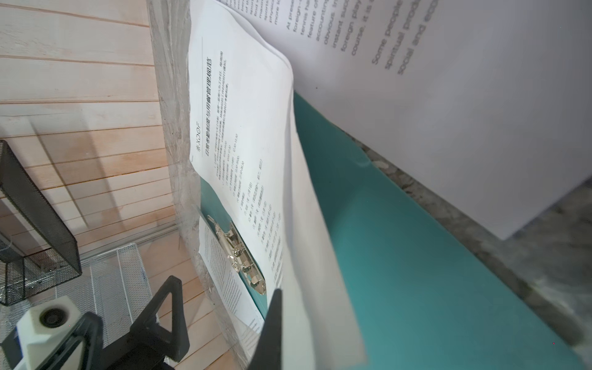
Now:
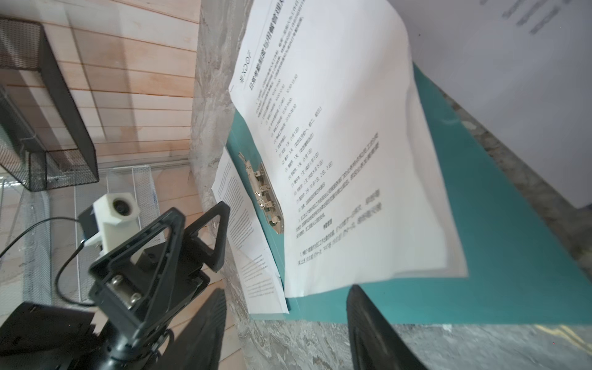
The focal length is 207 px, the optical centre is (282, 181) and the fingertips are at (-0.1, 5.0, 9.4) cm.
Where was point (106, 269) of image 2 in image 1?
out of view
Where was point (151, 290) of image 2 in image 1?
out of view
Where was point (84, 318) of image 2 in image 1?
out of view
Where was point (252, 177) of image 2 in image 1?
[223, 239]
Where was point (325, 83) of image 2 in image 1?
[259, 139]
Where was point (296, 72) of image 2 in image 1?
[236, 132]
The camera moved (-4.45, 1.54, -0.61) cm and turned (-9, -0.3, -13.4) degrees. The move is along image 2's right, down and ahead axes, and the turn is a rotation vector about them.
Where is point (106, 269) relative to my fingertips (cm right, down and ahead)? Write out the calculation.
Match in image 1: out of view, so can't triangulate
Estimated depth: about 16.6 cm
Right of the camera: about -14.1 cm
Down from the camera: about 6.6 cm
From the fingertips = (right, down, depth) - fingertips = (-14.1, 6.6, 16.6) - (-0.1, 5.0, 9.4) = (-14.0, 1.6, 7.2) cm
Would the fingertips close on that exact spot? no
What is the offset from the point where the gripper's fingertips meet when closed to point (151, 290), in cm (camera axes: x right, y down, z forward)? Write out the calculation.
Match in image 1: out of view, so can't triangulate
Estimated depth: about 15.9 cm
Right of the camera: about -10.0 cm
Down from the camera: about 7.8 cm
From the fingertips = (right, down, depth) - fingertips = (-10.0, 7.8, 15.9) - (-0.1, 5.0, 9.4) = (-9.9, 2.8, 6.5) cm
Would the fingertips close on that exact spot? no
